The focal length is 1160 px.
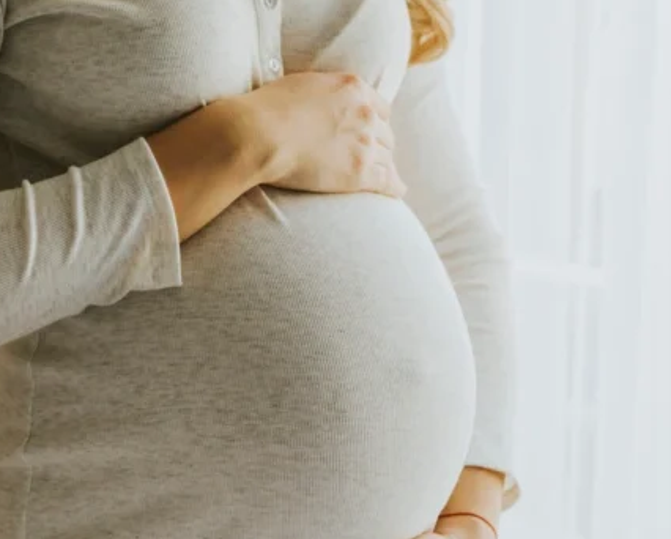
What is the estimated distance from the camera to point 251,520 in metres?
0.91

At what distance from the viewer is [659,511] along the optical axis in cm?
130

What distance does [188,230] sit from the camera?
2.87 feet

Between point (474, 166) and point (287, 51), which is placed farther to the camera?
point (474, 166)

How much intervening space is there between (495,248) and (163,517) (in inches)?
18.0

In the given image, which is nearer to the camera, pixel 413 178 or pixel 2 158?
pixel 2 158

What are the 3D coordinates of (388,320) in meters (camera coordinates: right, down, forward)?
(0.04, 0.04, 0.93)

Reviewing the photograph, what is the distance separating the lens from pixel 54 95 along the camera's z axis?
0.88 metres

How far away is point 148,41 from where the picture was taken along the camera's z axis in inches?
33.9

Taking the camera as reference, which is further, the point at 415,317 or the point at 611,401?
the point at 611,401

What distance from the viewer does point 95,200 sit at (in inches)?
32.7

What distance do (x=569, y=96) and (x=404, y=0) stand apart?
31 centimetres

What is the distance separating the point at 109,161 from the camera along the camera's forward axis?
850 mm

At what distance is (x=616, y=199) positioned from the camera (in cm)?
129

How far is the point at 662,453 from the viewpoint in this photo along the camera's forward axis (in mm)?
1287

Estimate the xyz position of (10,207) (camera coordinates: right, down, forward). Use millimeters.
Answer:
(-234, -44, 827)

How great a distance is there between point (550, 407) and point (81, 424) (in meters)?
0.62

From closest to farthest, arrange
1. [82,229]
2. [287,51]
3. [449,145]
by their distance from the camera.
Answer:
[82,229], [287,51], [449,145]

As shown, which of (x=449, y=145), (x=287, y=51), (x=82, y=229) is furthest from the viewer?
(x=449, y=145)

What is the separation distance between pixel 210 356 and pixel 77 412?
0.12 m

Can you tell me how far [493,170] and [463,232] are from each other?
22cm

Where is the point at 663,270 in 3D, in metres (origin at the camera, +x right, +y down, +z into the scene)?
(0.35, 0.00, 1.26)

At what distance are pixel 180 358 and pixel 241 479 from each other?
10 centimetres
